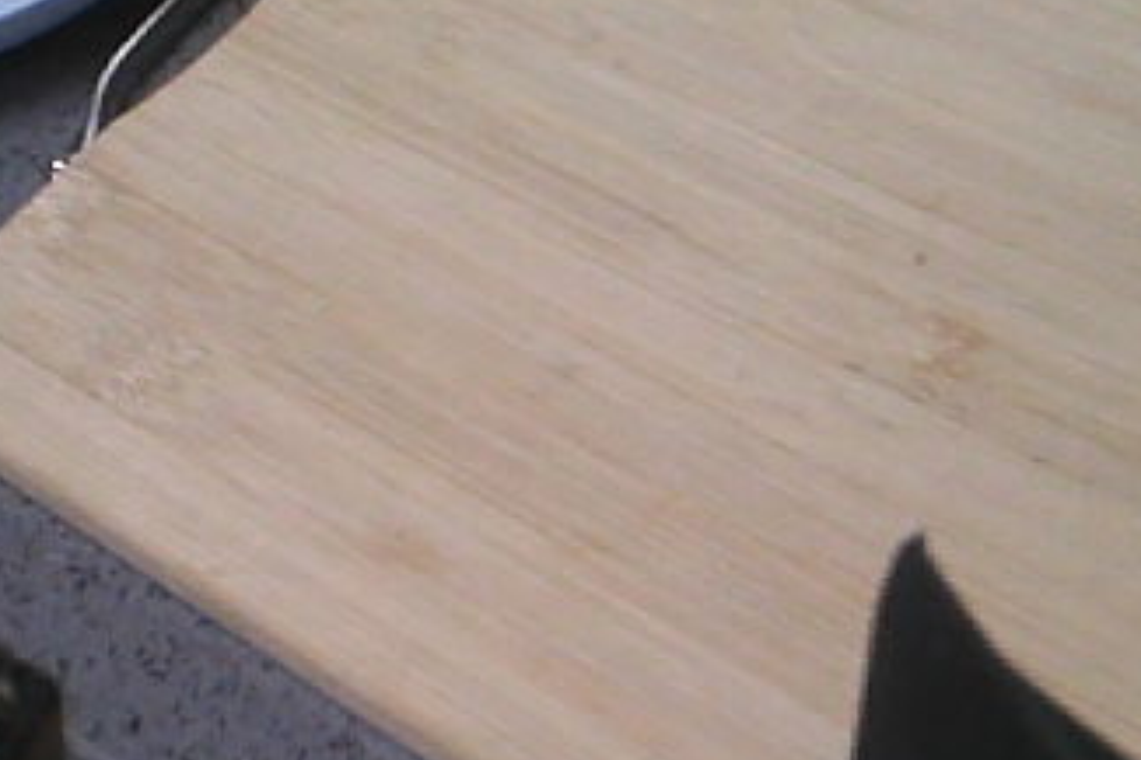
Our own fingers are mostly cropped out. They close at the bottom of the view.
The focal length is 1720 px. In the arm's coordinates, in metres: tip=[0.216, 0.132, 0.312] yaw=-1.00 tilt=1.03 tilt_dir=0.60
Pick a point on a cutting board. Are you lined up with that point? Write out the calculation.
Cutting board: at (512, 337)
Going straight down, the gripper lands: below the picture
Error right in the picture: about 0.005 m
Error up in the picture: about 0.164 m
Picture right, in the arm's axes = (cos(yaw), sin(yaw)) = (cos(-1.00), sin(-1.00)) = (0.540, -0.841)
Picture up, in the arm's axes = (-sin(yaw), cos(yaw)) = (0.841, 0.540)
Move = error right * picture right + error up * picture up = 0.005 * (0.540, -0.841) + 0.164 * (0.841, 0.540) = (0.141, 0.084) m
Target = tip + move = (0.216, 0.132) + (0.141, 0.084) = (0.357, 0.216) m
Distance to move = sqrt(0.141^2 + 0.084^2) = 0.164 m
Lined up (within 0.02 m)? 0.164 >= 0.02, so no
